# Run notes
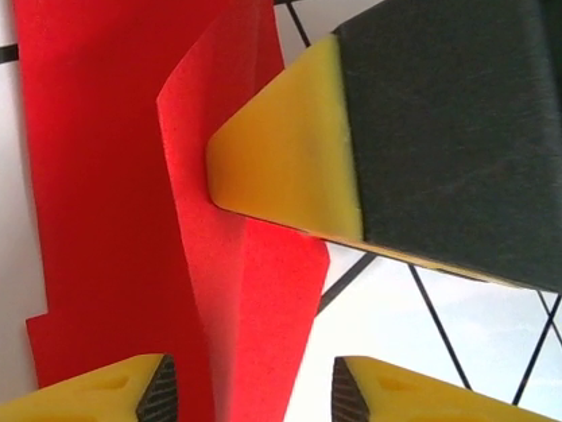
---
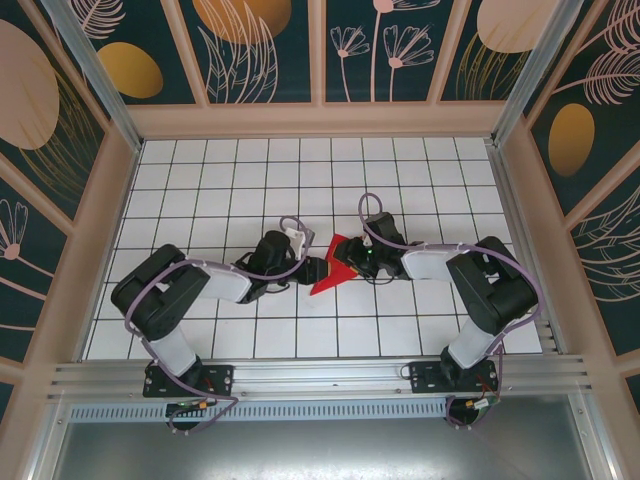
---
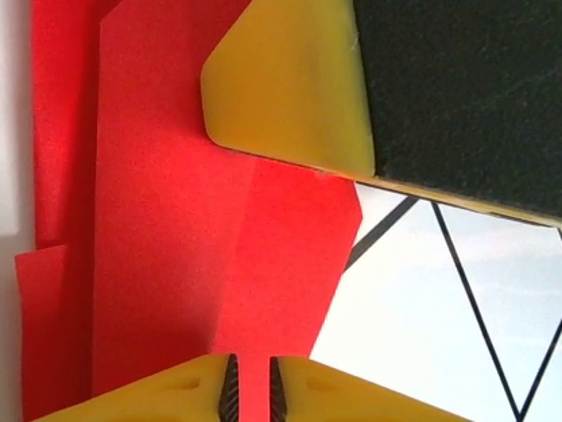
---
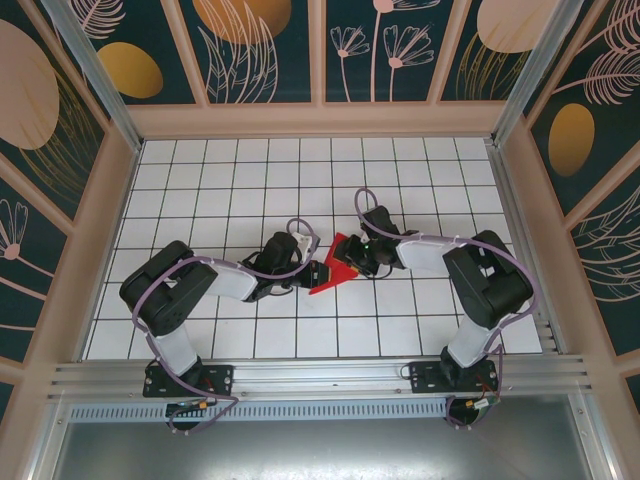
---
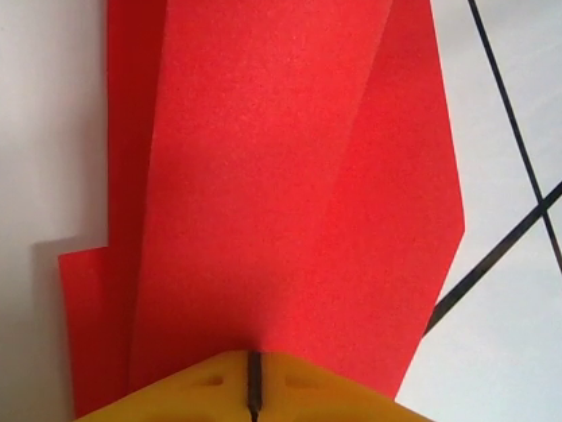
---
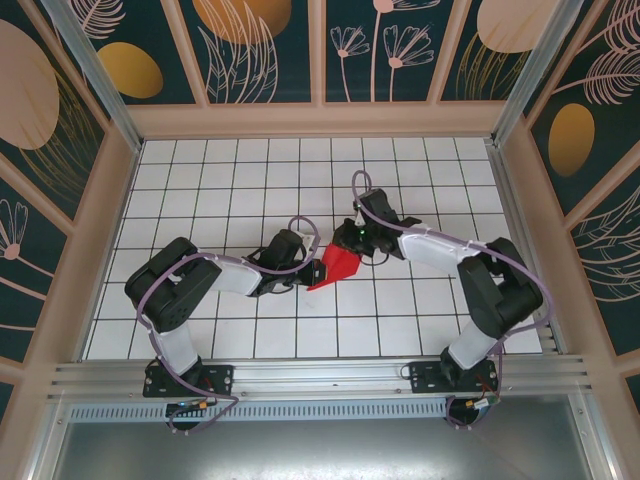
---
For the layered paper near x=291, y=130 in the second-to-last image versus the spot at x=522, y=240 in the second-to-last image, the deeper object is the spot at x=522, y=240 in the second-to-last image.
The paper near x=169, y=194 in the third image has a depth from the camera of 10.1 cm.
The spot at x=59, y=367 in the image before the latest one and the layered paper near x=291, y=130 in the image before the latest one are 5.1 cm apart.
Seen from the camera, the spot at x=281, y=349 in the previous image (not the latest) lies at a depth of 9.5 cm.
